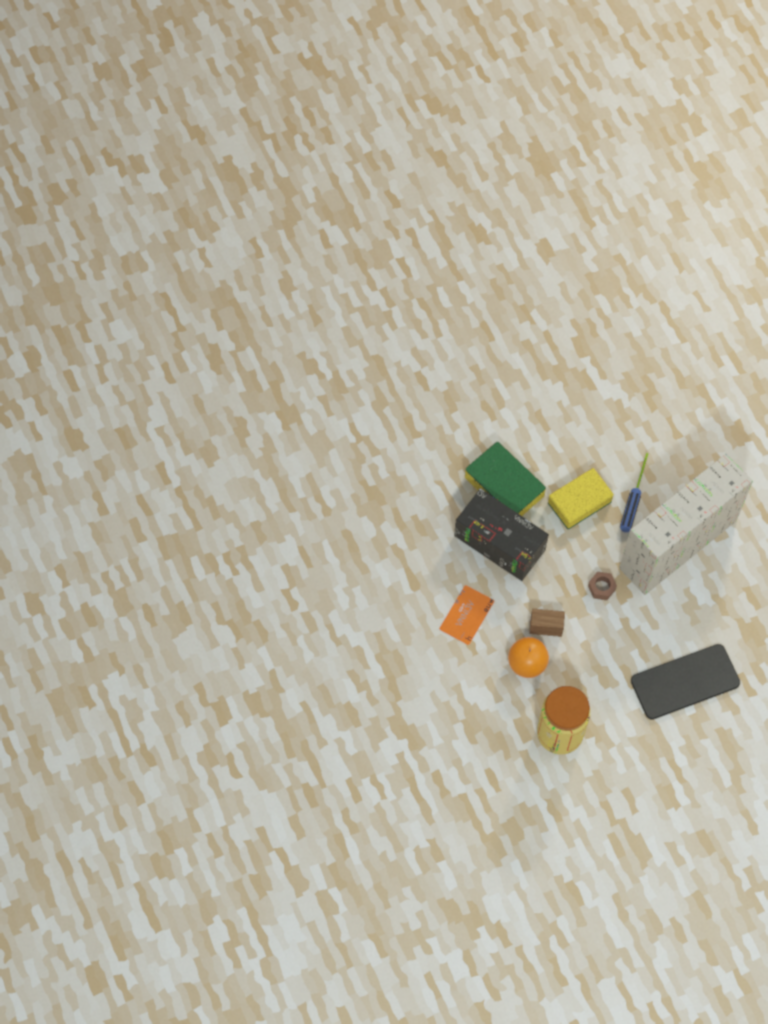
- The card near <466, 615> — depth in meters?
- about 3.28 m
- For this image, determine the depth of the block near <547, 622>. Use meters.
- about 3.23 m
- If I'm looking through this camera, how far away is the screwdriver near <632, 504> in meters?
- about 3.34 m
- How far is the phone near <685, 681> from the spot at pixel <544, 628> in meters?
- about 0.23 m
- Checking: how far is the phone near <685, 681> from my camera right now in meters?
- about 3.23 m
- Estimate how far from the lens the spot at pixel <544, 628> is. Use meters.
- about 3.24 m
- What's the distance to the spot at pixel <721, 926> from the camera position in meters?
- about 3.09 m
